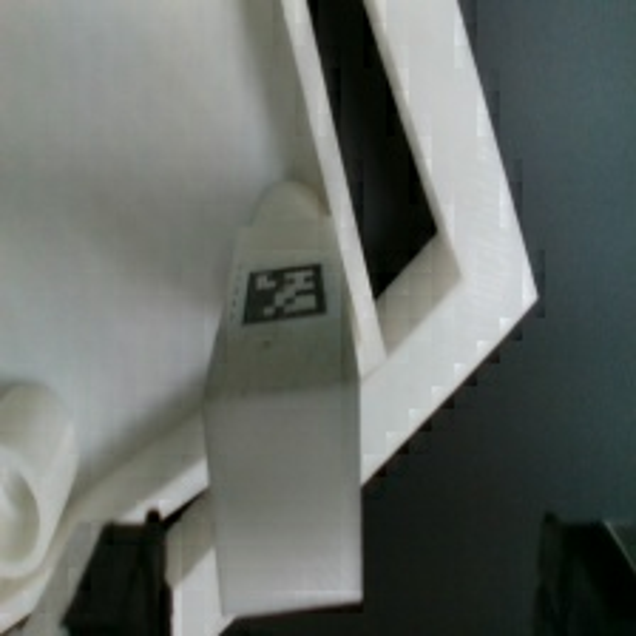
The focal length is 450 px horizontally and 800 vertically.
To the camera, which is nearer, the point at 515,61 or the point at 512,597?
the point at 515,61

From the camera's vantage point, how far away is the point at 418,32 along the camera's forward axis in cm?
13.1

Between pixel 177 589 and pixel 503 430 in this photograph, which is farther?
pixel 503 430

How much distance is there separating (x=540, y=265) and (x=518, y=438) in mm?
45

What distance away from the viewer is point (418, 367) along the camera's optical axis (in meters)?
0.154

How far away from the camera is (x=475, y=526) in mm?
207

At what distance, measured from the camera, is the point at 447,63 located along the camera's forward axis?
0.436 ft

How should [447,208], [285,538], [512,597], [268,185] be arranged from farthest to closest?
[512,597] → [268,185] → [447,208] → [285,538]

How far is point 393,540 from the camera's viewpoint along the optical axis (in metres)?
0.207

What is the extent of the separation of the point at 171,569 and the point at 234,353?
0.098 meters

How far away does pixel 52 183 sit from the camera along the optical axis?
15.9 centimetres

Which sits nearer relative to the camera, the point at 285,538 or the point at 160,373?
the point at 285,538

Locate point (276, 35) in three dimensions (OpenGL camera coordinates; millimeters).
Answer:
(-15, 53, -152)

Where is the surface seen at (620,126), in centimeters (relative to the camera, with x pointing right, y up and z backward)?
(11.4, 4.0, -17.1)

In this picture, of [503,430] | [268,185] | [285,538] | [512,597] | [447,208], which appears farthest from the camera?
[512,597]

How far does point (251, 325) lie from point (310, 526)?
0.028m

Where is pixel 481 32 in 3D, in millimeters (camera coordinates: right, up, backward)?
(57, 56, -160)

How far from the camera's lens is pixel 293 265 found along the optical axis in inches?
4.67

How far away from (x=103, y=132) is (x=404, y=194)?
108mm

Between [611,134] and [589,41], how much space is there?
2.3 centimetres

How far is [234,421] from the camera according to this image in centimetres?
8.4

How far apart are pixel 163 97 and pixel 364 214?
0.075 m

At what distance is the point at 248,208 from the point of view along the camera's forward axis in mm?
164
